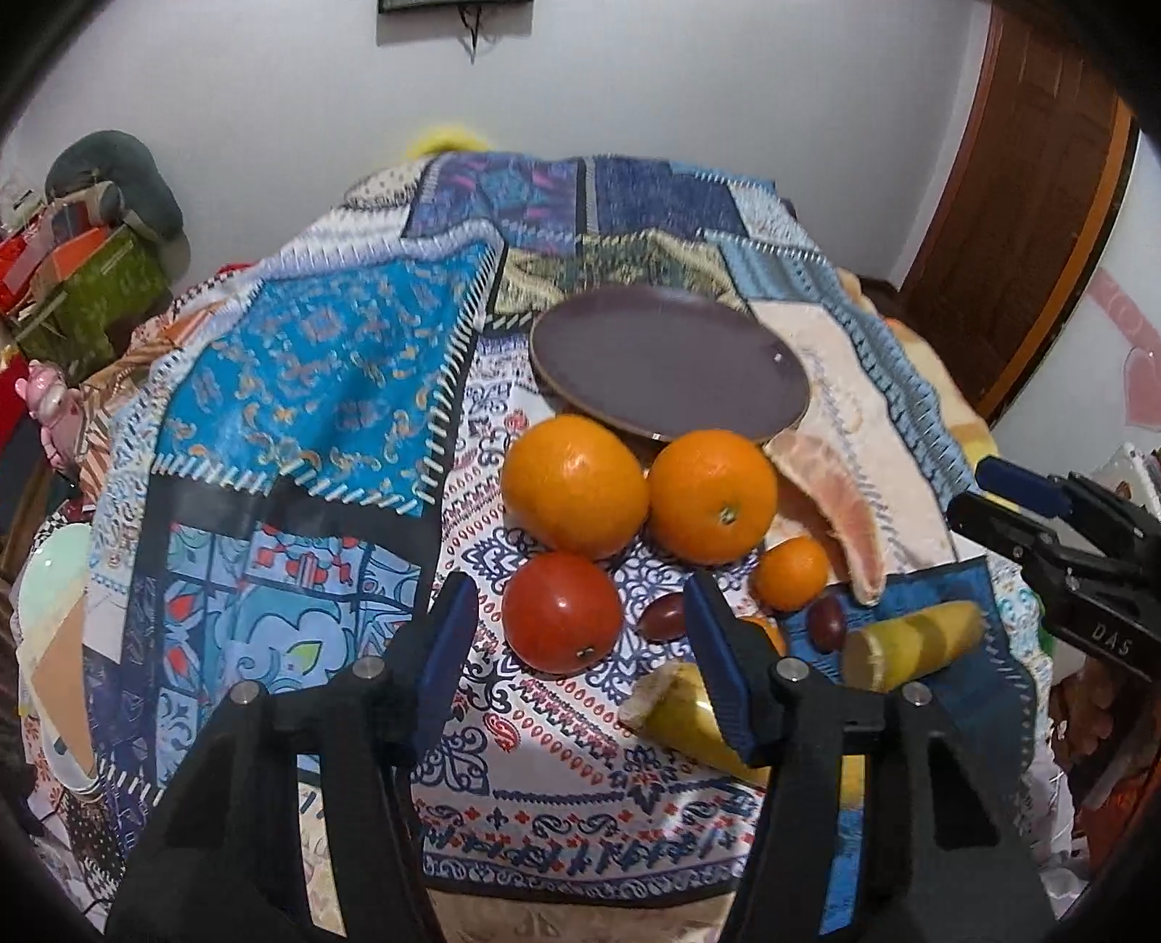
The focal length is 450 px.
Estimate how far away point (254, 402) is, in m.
0.215
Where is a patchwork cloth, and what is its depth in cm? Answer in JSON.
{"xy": [304, 466], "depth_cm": 19.9}
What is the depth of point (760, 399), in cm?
27.4
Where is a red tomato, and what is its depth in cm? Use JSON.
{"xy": [562, 603], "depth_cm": 15.6}
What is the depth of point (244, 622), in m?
0.148
